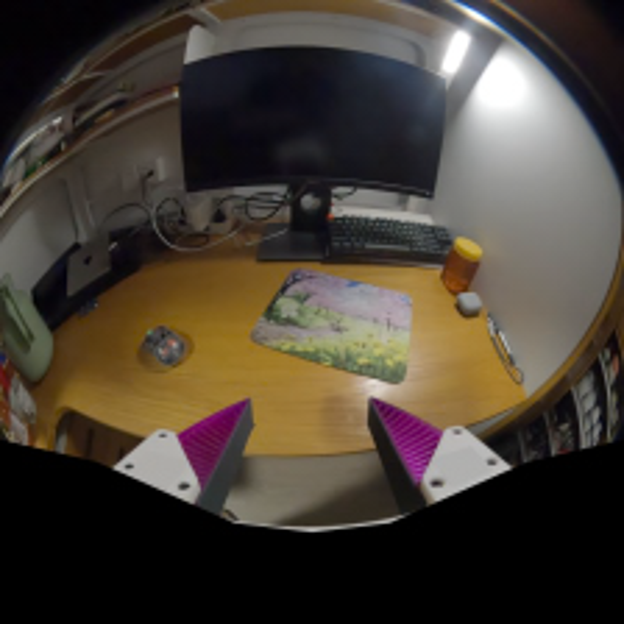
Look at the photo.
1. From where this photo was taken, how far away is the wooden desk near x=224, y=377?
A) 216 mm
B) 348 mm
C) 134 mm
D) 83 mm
B)
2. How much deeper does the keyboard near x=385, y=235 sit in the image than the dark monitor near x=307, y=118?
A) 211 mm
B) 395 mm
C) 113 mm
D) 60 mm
A)
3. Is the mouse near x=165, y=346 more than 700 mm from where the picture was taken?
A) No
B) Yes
A)
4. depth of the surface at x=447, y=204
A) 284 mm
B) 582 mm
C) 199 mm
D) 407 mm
B)
